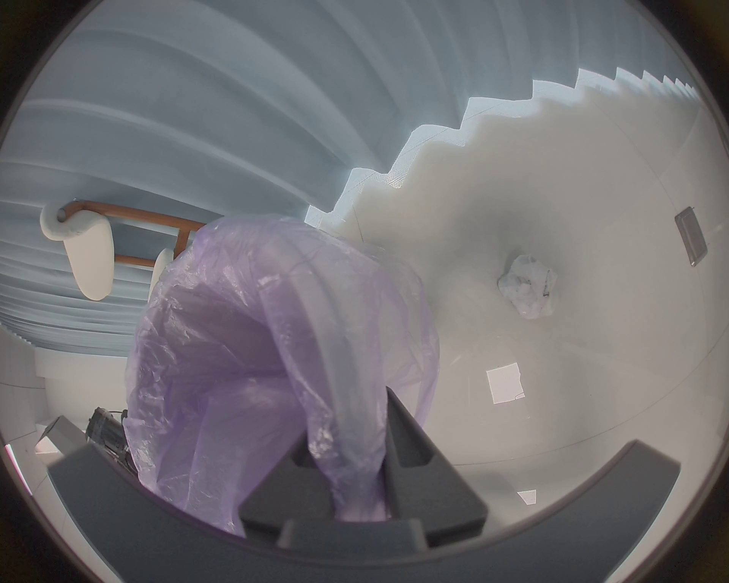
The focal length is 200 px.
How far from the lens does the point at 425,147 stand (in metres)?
0.461

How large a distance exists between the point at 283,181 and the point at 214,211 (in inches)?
8.30

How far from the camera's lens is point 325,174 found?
0.492 metres

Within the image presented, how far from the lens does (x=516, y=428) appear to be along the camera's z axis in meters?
0.276

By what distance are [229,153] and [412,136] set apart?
0.481 m

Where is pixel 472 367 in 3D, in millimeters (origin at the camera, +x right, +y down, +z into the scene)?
(219, 153, 352)

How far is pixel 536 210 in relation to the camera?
11.92 inches

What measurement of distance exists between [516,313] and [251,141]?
2.110 feet

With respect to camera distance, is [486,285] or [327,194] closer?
[486,285]

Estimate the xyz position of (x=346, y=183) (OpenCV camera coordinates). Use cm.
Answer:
(-5.3, -33.9, 56.4)

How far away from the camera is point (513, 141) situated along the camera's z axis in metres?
0.326

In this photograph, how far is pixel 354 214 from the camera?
0.575m

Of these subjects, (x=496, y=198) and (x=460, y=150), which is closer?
(x=496, y=198)

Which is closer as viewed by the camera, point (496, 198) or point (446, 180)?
point (496, 198)

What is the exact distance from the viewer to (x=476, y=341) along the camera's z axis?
1.165 feet

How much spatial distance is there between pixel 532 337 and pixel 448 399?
8.30 inches

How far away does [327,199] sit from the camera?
21.24 inches

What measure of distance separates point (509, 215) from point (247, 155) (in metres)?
0.569

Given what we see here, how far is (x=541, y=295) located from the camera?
245mm

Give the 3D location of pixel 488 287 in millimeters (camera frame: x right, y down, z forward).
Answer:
(250, -10, 353)

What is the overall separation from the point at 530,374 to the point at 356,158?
2.086 feet
